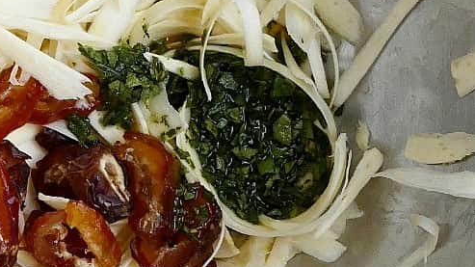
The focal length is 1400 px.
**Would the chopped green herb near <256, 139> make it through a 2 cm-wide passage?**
No

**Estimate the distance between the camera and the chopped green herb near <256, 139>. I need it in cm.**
I'd estimate 39.4 cm.

